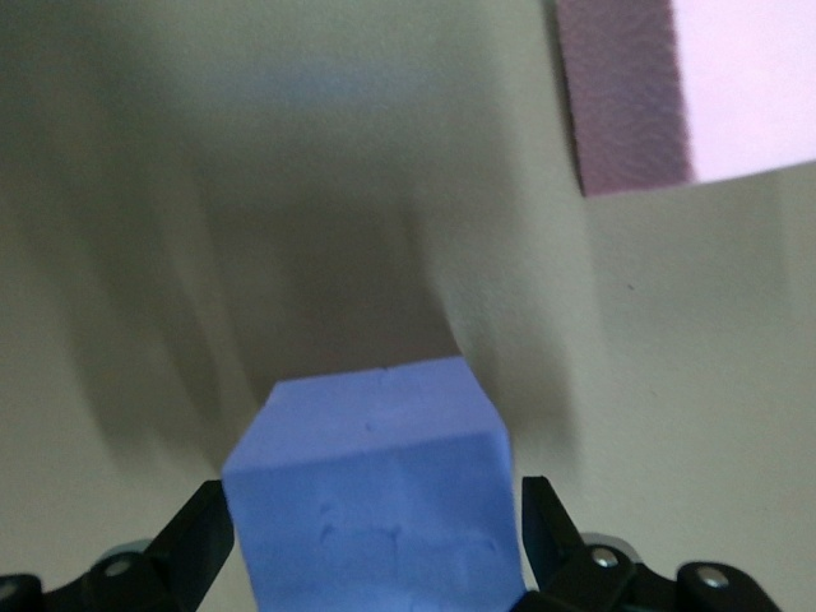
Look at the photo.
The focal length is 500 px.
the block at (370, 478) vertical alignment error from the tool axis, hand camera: up by 2.9 centimetres
